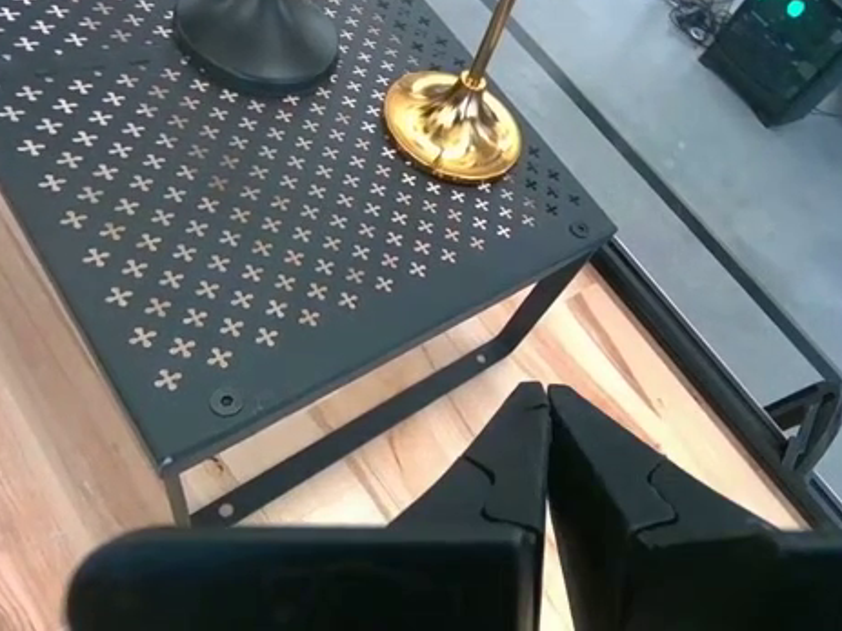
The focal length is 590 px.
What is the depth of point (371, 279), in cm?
21.3
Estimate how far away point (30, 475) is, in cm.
25.7
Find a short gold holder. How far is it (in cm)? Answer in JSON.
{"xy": [450, 122], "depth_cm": 25.1}
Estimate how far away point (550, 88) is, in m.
2.075
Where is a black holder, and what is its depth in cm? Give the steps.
Pixel: (257, 33)
Opposite edges: (175, 36), (337, 36)
Apparent size = 337 - 175 = 162 px
Actual size: about 6.5 cm
Distance = focal length * actual size / apparent size = 590 * 6.5 / 162 = 23.7 cm
